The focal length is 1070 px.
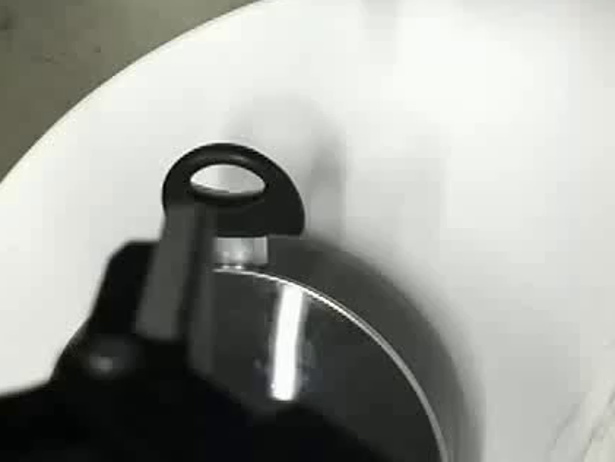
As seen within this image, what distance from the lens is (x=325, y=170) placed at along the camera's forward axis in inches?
27.30

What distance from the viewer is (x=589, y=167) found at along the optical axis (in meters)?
0.647

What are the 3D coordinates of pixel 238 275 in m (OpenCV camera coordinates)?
(-0.040, 0.025, 0.625)

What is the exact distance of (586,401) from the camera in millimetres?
689

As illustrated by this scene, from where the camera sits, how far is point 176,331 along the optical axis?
0.407 feet

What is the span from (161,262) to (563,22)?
0.534m

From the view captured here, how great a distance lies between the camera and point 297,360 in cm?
66.5

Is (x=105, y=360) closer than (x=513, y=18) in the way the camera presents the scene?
Yes

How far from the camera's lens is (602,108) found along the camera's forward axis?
63.5 centimetres

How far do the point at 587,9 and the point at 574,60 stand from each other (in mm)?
31

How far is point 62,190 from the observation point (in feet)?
2.503

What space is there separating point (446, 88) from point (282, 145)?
114 millimetres

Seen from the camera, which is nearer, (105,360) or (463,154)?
(105,360)

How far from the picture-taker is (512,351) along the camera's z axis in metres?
0.693

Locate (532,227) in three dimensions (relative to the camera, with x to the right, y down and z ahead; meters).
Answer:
(0.139, -0.003, 0.667)

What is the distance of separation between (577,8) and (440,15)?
0.267 ft

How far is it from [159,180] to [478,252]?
0.222m

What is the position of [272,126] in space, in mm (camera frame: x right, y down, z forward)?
(-23, -69, 696)

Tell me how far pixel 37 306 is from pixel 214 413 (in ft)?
2.343

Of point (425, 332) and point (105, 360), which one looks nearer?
point (105, 360)

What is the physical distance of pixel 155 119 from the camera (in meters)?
0.725
